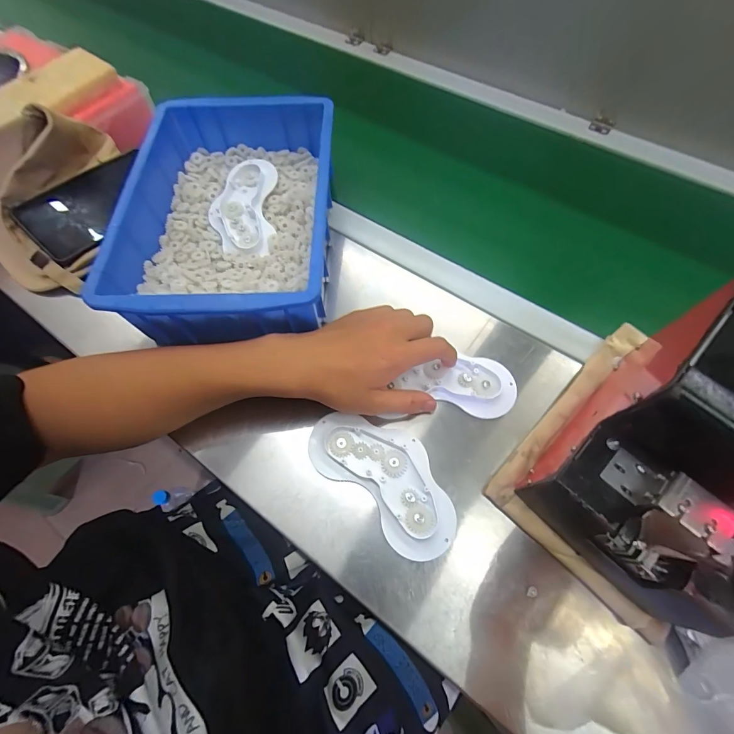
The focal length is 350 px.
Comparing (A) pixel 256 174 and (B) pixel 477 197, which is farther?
(B) pixel 477 197

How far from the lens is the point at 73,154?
0.446 m

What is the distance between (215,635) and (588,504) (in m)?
0.332

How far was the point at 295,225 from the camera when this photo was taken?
413mm

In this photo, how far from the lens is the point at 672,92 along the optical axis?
2.183 ft

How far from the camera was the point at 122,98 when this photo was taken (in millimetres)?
491

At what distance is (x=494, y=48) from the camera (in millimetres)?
585

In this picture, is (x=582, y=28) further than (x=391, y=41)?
No

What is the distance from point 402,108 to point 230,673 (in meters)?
0.834

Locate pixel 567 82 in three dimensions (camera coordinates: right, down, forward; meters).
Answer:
(0.356, -0.506, 0.631)

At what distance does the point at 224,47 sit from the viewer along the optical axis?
76.9cm

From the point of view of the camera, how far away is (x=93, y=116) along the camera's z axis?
1.575ft

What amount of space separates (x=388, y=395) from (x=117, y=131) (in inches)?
21.45

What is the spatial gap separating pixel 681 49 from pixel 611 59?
0.120 meters

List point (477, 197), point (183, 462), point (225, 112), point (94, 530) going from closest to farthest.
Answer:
point (94, 530)
point (225, 112)
point (477, 197)
point (183, 462)

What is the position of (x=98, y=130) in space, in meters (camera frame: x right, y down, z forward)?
(-0.362, -0.319, 0.478)

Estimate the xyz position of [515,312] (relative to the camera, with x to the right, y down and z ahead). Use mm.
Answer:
(166, -61, 396)

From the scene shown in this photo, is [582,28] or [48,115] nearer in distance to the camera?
[48,115]

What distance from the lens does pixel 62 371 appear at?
30.7cm

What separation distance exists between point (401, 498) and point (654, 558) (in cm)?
17.3

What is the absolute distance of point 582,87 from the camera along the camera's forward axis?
25.14 inches

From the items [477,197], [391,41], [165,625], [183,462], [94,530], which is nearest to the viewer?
[165,625]

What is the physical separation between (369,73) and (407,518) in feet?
2.406
